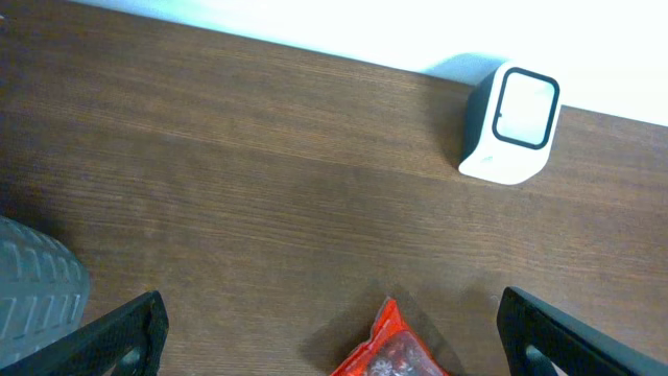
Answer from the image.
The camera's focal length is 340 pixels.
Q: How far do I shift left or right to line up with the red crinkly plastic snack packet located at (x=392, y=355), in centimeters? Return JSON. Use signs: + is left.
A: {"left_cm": -5.6}
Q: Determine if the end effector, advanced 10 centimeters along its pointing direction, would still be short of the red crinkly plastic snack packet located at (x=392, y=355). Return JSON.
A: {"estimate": true}
